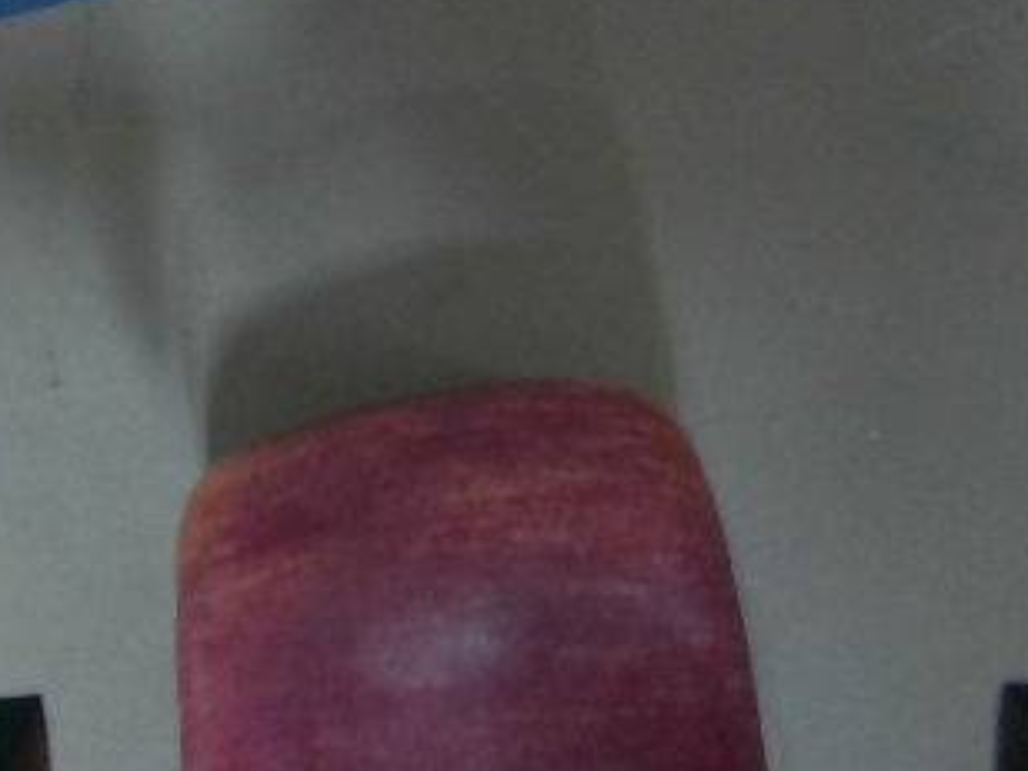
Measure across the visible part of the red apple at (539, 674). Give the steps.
True size ≈ 6.9 cm
Endpoints: (181, 674), (749, 674)
Size in the image = 749 − 181 = 568 px
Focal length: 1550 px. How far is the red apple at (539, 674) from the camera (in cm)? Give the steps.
Distance = focal length × true size / size in the image = 1550 × 6.9 / 568 = 18.8 cm
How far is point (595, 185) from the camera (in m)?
0.21
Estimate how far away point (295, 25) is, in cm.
19.9
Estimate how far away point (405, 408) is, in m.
0.20
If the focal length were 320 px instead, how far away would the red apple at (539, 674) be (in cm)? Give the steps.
Distance = focal length × true size / size in the image = 320 × 6.9 / 568 = 3.9 cm
